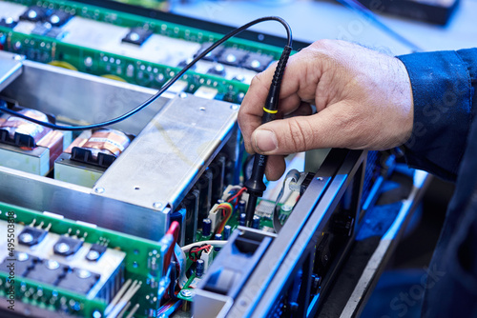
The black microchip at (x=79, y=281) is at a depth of 0.55m.
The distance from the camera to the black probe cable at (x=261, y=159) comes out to 0.66m.
